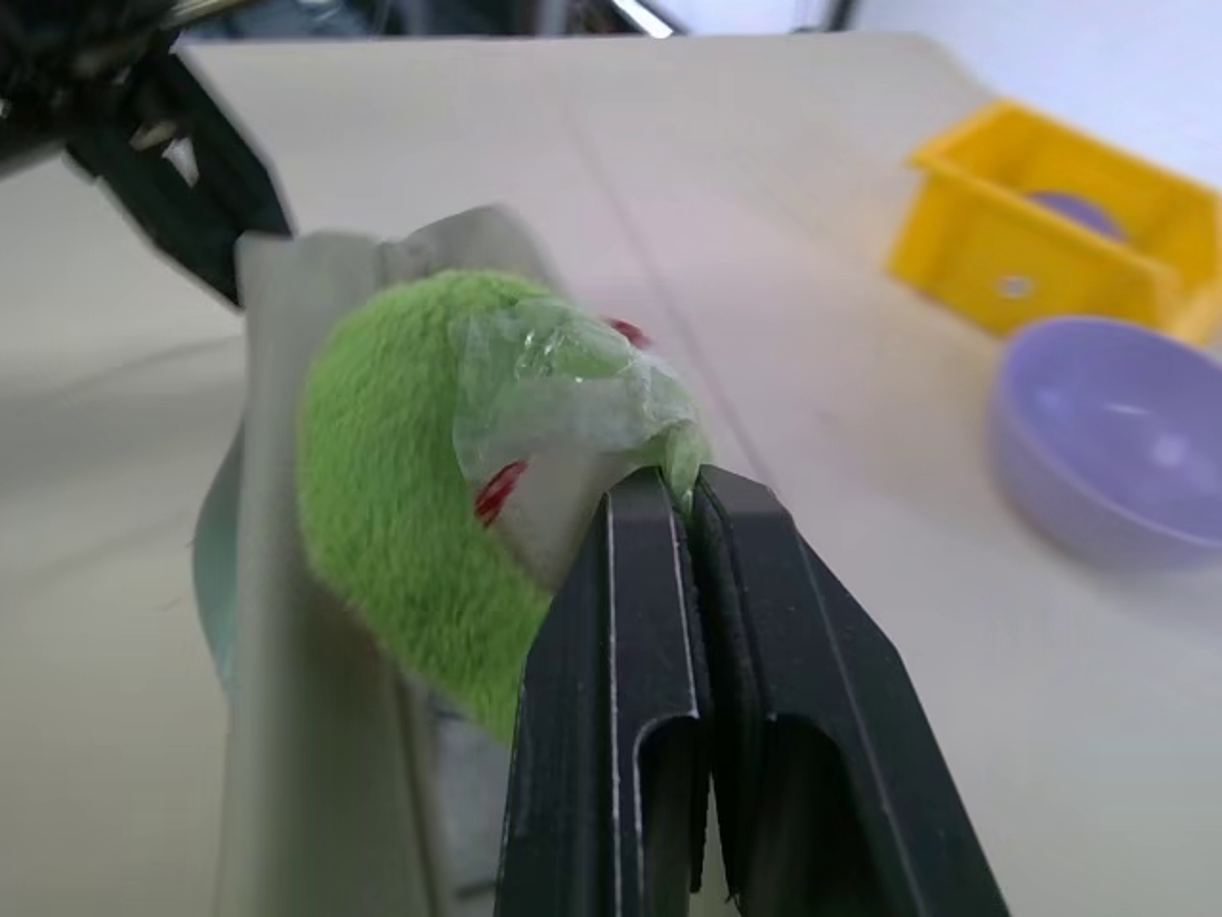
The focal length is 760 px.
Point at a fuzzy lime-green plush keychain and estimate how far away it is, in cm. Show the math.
Pixel: (464, 371)
Endpoints: (361, 618), (581, 313)
Size in pixels = √((581 - 361)² + (618 - 313)²) = 376 px
Actual size ≈ 5.3 cm
Distance from the camera = focal length × actual size / size in pixels = 760 × 5.3 / 376 = 10.7 cm
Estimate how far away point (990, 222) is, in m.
0.42
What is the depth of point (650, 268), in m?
0.45
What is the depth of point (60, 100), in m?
0.18
